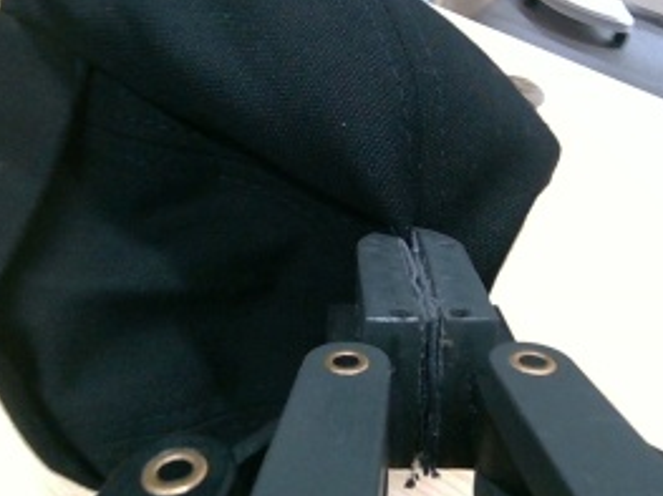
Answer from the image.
Q1. What distance is the point at (x=228, y=117) from the camera at? Reply in plain English.
A1. Roughly 10.3 centimeters from the viewpoint.

Q2. Tell me by how much the point at (x=84, y=429) is farther from the camera than the point at (x=419, y=394). Reply in plain English.
A2. 5.6 centimeters more distance.

Q3. Find the depth of the point at (x=240, y=84). Reply in plain English.
A3. 9.8 centimeters.

Q4. Work out how far the point at (x=540, y=31) is from the camera's viewpoint. Reply in plain English.
A4. 170.6 centimeters.

Q5. Checking: how far is the point at (x=228, y=117) from the point at (x=540, y=31)? Reply in plain English.
A5. Around 186.9 centimeters, point to point.

Q6. Tell me the distance from the viewpoint to the point at (x=407, y=406). Reply in plain English.
A6. The point at (x=407, y=406) sits about 8.2 centimeters away.

Q7. What is the depth value of the point at (x=291, y=109)? Reply in plain English.
A7. 10.1 centimeters, roughly.

